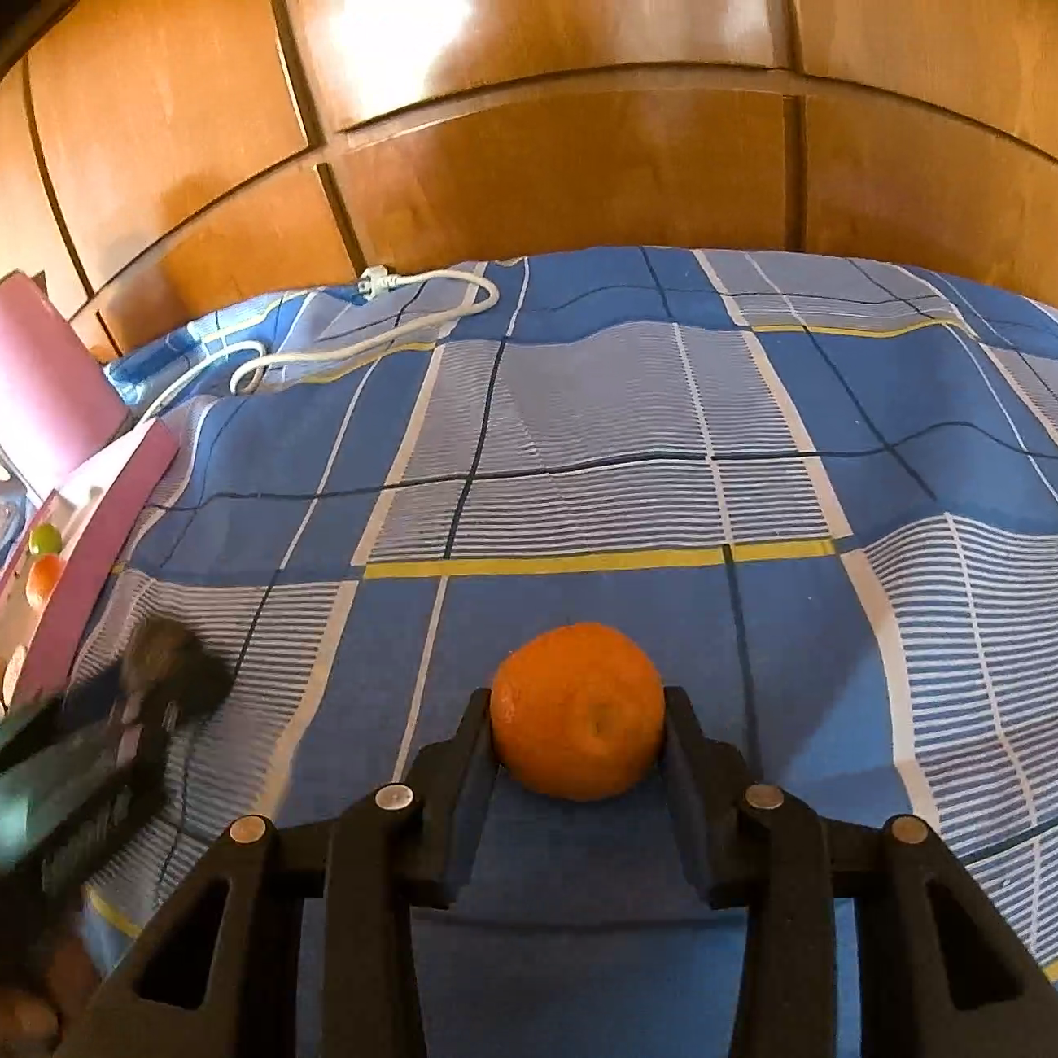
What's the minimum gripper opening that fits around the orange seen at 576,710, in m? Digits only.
0.037

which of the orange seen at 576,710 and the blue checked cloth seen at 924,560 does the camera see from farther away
blue checked cloth

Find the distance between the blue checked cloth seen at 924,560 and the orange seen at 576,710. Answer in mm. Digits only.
116

